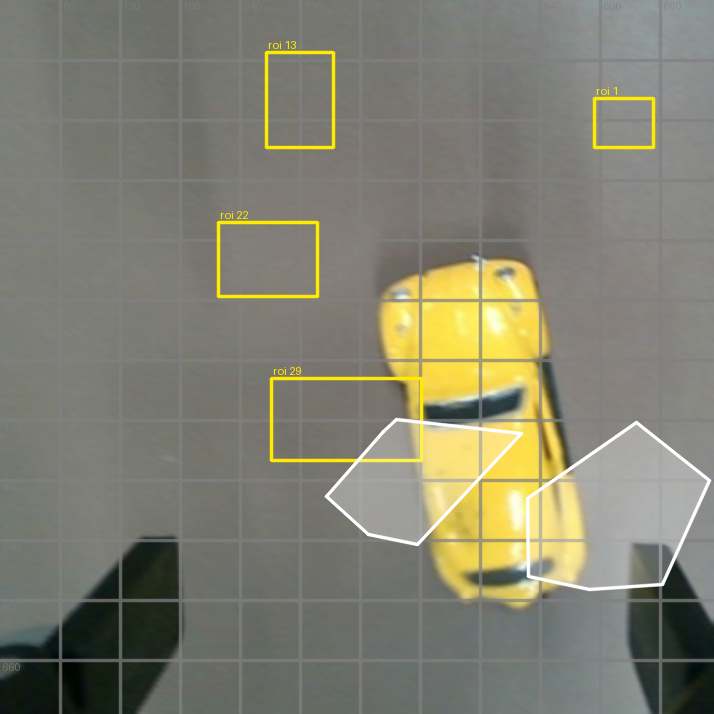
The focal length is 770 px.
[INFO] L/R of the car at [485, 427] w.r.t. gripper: right
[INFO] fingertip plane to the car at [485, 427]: 46 millimeters
